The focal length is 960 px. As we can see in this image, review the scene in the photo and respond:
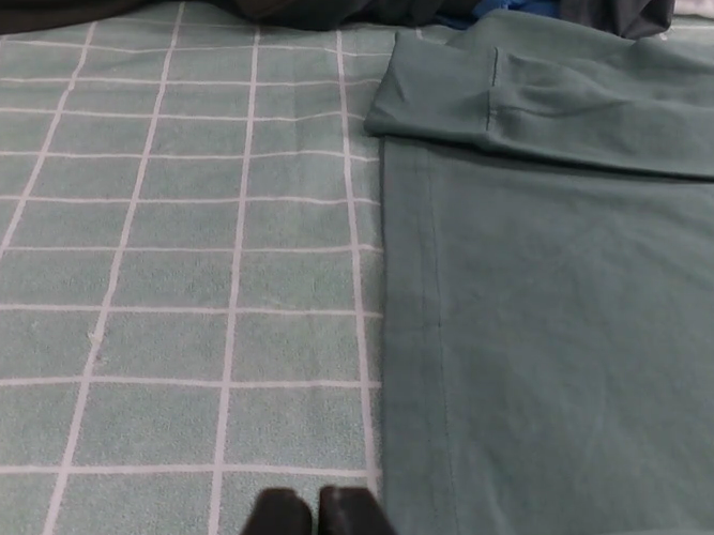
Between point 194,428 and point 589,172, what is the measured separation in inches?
9.37

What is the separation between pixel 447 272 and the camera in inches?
15.23

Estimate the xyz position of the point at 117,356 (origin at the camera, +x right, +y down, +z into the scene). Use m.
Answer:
(-0.085, 0.032, 0.337)

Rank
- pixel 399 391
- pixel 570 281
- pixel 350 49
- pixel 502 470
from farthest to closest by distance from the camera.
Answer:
1. pixel 350 49
2. pixel 570 281
3. pixel 399 391
4. pixel 502 470

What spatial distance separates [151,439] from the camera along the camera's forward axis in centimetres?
30.6

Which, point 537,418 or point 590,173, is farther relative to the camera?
point 590,173

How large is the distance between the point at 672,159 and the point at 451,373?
19.4 centimetres

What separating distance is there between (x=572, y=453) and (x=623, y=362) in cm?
5.2

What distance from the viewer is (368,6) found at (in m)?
0.585

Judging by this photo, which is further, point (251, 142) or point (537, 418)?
point (251, 142)

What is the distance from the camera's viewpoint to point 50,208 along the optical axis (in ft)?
1.355

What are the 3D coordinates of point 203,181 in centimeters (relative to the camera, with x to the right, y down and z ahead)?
(-6.9, -3.9, 43.7)

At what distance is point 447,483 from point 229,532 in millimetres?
69

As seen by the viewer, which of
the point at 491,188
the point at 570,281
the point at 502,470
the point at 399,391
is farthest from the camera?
the point at 491,188

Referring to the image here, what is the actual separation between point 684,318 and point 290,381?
151 mm

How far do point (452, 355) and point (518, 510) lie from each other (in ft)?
0.232

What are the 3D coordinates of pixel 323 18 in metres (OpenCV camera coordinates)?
(-0.020, -0.147, 0.578)

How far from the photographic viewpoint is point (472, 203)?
1.411ft

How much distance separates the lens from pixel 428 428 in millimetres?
315

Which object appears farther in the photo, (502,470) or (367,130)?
(367,130)

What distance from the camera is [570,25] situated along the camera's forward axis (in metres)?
0.548

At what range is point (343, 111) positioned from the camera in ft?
1.637

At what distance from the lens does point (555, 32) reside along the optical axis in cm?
54.2
